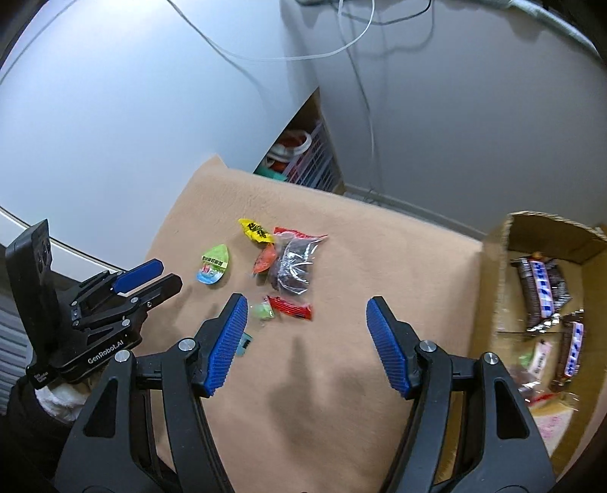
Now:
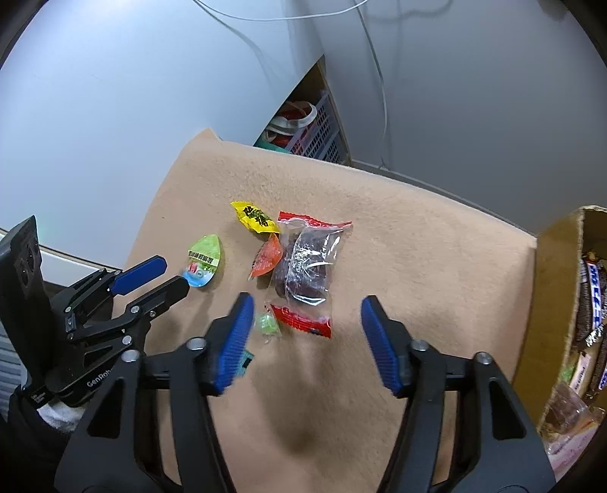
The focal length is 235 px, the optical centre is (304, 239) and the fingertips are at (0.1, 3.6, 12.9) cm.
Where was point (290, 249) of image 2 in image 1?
[281, 253]
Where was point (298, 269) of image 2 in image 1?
[287, 266]
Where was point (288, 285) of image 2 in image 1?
[280, 278]
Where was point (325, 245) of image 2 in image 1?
[307, 250]
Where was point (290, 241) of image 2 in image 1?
[282, 248]
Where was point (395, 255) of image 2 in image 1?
[360, 258]
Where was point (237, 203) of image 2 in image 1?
[243, 220]
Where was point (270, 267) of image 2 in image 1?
[267, 266]
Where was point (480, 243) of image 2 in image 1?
[429, 249]
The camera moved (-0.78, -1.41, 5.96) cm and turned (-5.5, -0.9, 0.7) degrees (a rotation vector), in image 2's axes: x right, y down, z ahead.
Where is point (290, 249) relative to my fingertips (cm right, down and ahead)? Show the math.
Same point in image 1: (281, 253)
Lens distortion: small
With the camera's turn undone = (281, 253) rotated by (5.5, 0.9, -0.7) degrees = (285, 231)
Disparity in y = 231 - 249 = -18 px
Pixels from centre = 231 - 239 = -8 px
Depth = (focal length * move down - pixels from centre * move ahead) / disparity = (235 * (-1.41) - (-8) * 5.96) / (-18) = (-331.35 - (-47.68)) / (-18) = -283.67 / (-18) = 15.8 cm
Right of the camera = (x - centre x) * depth / focal length = (290 - 304) * 15.8 / 235 = -0.9 cm
Down from the camera = (y - centre y) * depth / focal length = (249 - 239) * 15.8 / 235 = 0.7 cm
Offset = (right, down, depth) - fingertips = (-0.9, 0.7, 15.8) - (0.1, 3.6, 12.9) = (-1.0, -2.9, 2.9) cm
Between the fingers? no
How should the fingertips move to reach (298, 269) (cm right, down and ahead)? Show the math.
Same point in image 1: (287, 266)
Lens distortion: small
With the camera's turn undone = (287, 266) rotated by (5.5, 0.9, -0.7) degrees = (291, 243)
Disparity in y = 243 - 269 = -26 px
Pixels from centre = 243 - 239 = 4 px
Depth = (focal length * move down - pixels from centre * move ahead) / disparity = (235 * (-1.41) - 4 * 5.96) / (-26) = (-331.35 - 23.84) / (-26) = -355.19 / (-26) = 13.7 cm
Right of the camera = (x - centre x) * depth / focal length = (298 - 304) * 13.7 / 235 = -0.3 cm
Down from the camera = (y - centre y) * depth / focal length = (269 - 239) * 13.7 / 235 = 1.7 cm
Offset = (right, down, depth) - fingertips = (-0.3, 1.7, 13.7) - (0.1, 3.6, 12.9) = (-0.4, -1.9, 0.8) cm
Between the fingers? maybe
